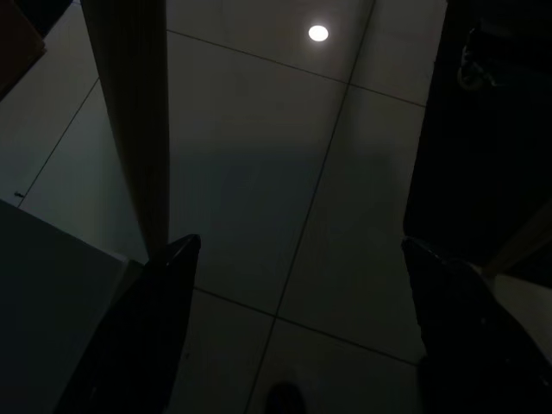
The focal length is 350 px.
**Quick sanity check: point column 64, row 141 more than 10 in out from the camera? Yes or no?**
Yes.

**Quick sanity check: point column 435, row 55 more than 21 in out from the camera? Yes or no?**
Yes.

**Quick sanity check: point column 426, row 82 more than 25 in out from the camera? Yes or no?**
Yes.

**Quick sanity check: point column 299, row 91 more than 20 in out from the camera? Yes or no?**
Yes.

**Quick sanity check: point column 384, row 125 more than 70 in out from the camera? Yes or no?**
No.

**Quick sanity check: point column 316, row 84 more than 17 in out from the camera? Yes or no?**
Yes.

